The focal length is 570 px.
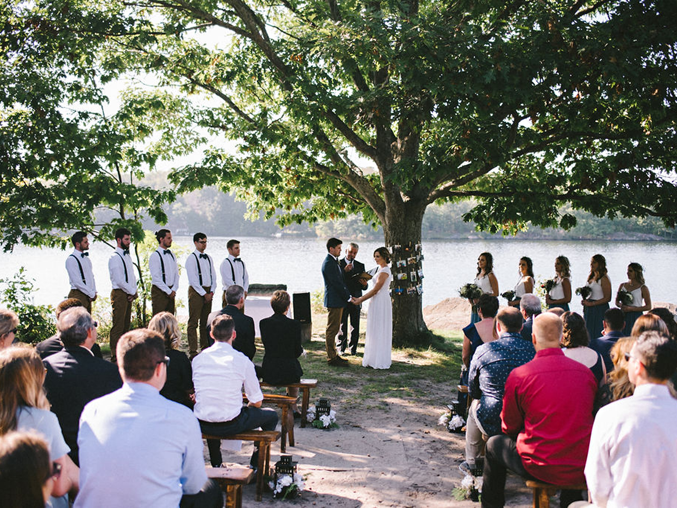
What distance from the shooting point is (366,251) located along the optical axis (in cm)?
5748

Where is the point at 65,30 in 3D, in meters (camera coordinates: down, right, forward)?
(-3.98, -4.87, 10.27)

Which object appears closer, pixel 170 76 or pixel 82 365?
pixel 82 365

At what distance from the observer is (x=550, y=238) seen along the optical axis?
79.7 m

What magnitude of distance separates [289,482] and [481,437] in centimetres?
184

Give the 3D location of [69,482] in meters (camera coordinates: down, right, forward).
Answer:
(1.15, -1.35, 2.89)

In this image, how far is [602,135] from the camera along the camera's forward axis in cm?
893

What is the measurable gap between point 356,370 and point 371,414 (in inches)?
94.6

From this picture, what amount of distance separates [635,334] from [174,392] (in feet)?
12.6

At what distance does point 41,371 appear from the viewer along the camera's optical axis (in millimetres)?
2958

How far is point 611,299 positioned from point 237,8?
835 centimetres

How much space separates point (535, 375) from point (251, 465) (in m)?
2.90

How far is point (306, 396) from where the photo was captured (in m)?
6.84

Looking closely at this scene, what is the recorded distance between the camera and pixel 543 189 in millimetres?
10618

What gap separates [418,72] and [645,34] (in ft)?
9.91

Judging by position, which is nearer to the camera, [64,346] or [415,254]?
[64,346]

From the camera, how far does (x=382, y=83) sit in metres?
10.6

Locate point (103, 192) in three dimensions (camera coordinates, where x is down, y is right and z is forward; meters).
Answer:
(-1.04, -3.94, 9.69)

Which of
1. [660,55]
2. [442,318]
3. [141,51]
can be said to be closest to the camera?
[660,55]

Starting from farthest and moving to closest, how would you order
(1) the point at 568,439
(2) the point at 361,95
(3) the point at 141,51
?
1. (3) the point at 141,51
2. (2) the point at 361,95
3. (1) the point at 568,439

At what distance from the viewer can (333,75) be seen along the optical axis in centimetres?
998

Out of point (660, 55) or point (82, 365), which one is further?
point (660, 55)

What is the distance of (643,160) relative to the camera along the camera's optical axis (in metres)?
8.26
